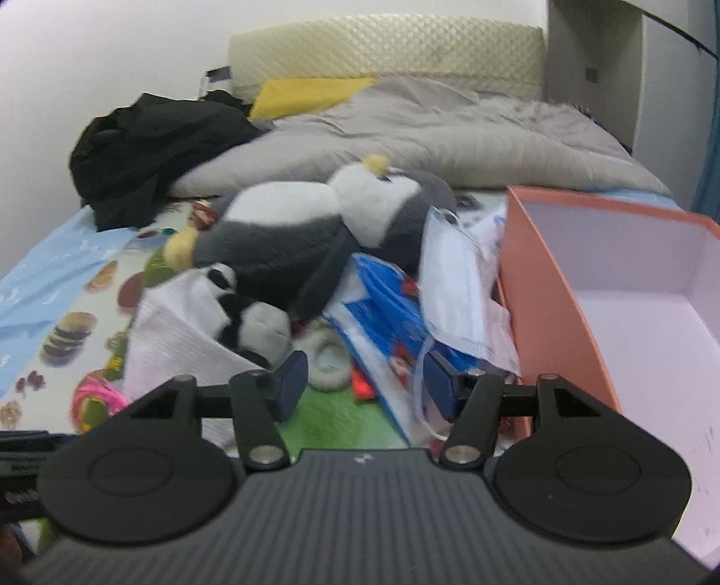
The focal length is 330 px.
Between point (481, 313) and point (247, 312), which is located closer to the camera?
point (481, 313)

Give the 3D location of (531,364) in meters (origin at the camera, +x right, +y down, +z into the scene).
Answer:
(0.113, 0.060, 0.202)

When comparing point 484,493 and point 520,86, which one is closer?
point 484,493

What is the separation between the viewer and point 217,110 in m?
0.736

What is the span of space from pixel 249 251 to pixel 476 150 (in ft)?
1.483

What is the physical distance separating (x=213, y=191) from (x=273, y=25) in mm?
1594

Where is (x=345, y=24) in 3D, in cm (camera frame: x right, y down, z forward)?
(-11.0, -137.2, 144.2)

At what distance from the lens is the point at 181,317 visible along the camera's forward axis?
22.2cm

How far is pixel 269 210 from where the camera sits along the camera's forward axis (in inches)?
12.60

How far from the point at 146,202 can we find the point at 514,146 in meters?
0.712

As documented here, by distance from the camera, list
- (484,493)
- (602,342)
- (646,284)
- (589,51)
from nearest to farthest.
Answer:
(484,493) → (602,342) → (646,284) → (589,51)

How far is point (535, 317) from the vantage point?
0.677 feet

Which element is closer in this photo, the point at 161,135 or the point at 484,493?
the point at 484,493

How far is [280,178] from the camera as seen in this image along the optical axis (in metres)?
0.564

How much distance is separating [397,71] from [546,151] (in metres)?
1.345

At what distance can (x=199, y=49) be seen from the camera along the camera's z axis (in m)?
1.540

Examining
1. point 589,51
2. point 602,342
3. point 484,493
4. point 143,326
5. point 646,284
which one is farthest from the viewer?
point 589,51

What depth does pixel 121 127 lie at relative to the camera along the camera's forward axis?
20.97 inches

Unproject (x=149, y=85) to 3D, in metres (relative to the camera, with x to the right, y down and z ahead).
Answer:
(-1.460, -1.289, 1.627)

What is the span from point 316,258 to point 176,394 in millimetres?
251

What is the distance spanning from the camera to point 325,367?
0.274 meters

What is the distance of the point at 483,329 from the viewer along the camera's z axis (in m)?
0.222

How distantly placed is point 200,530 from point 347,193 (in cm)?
33.5
